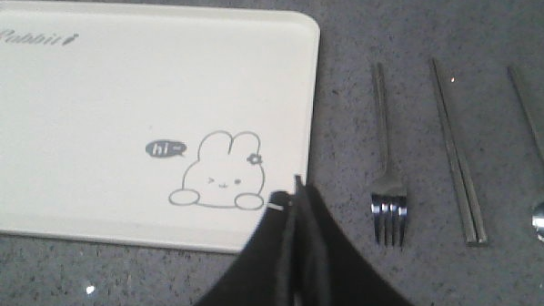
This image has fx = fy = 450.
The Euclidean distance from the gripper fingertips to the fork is 0.218 m.
